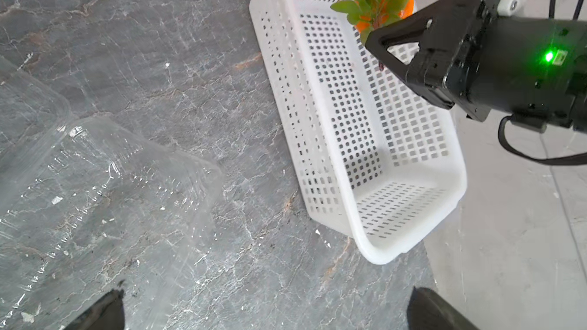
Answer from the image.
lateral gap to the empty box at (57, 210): Left: 16.3cm
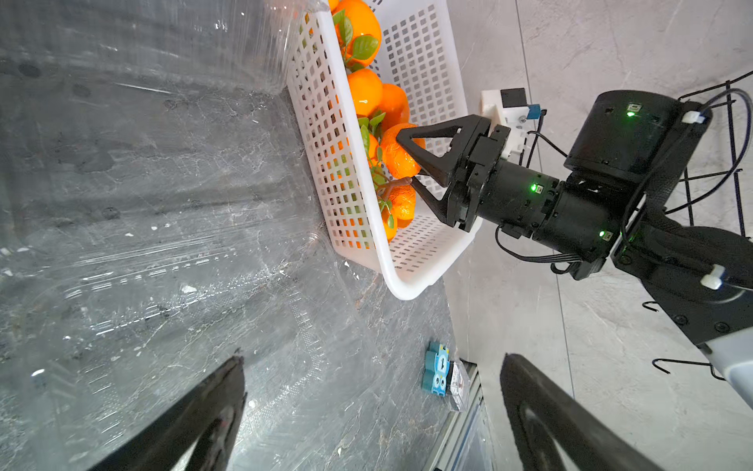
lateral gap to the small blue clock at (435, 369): Right: 9.7cm
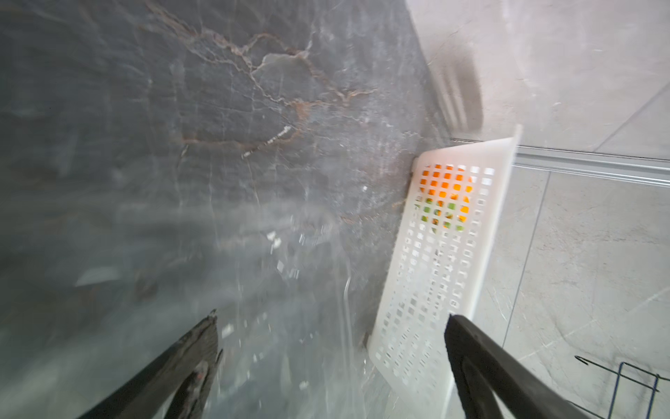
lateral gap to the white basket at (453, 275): Right: 13.0cm
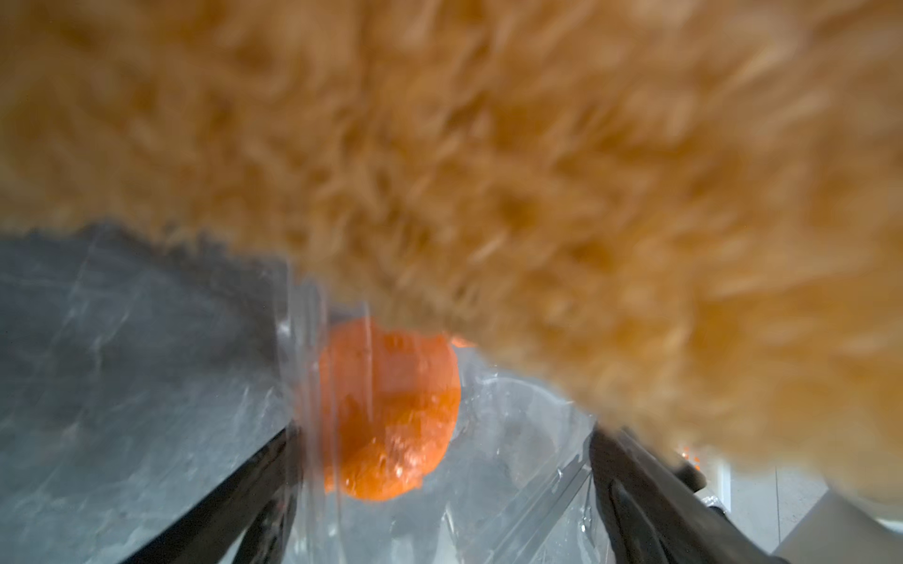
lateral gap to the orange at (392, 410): Left: 2.1cm
